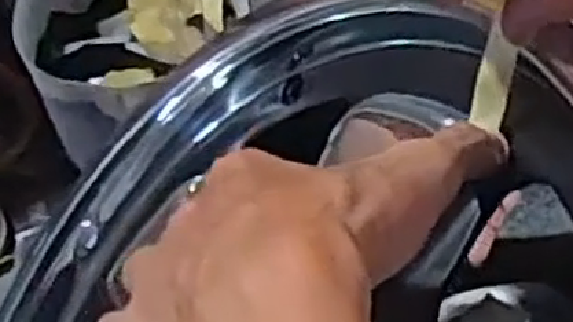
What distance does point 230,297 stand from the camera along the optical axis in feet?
0.833

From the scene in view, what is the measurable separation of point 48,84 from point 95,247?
147 millimetres

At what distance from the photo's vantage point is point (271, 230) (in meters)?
0.268

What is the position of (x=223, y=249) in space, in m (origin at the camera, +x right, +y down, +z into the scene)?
(-0.018, 0.025, 0.276)

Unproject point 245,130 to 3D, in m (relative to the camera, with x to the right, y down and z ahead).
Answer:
(-0.020, -0.015, 0.491)

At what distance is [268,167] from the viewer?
1.052 feet

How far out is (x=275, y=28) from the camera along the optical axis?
1.562 feet

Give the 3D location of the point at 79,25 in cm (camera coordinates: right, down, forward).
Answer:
(-15.4, -10.1, 73.7)

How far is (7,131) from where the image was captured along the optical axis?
780mm

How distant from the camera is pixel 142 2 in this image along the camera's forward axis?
2.344 feet

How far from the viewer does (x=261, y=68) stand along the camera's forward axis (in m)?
0.486

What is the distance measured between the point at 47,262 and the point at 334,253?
1.052 ft

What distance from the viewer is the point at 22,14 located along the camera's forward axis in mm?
657

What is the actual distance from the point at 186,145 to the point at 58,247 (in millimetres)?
93

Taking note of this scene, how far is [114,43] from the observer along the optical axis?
2.272 feet
